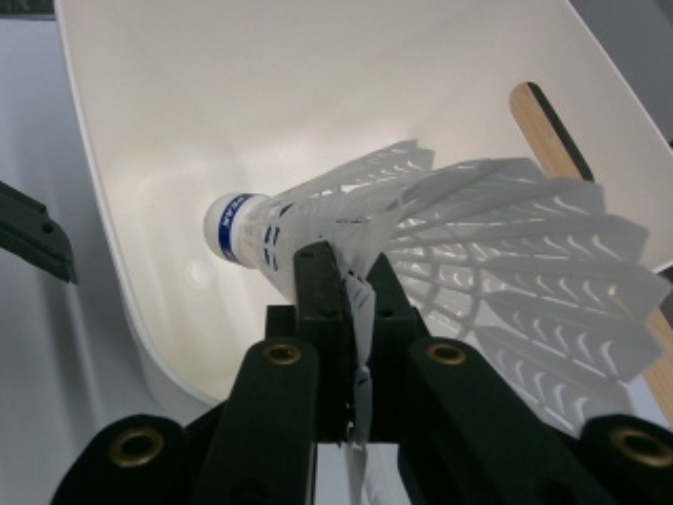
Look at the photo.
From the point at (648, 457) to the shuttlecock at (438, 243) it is 10 centimeters.
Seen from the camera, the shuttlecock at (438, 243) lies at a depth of 15 centimeters.
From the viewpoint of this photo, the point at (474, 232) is 15 centimeters away.
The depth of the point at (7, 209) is 12 centimeters.
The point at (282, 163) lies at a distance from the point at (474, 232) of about 20 centimeters.
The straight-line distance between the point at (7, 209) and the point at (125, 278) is 4 centimeters.
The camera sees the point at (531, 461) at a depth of 5 centimeters.
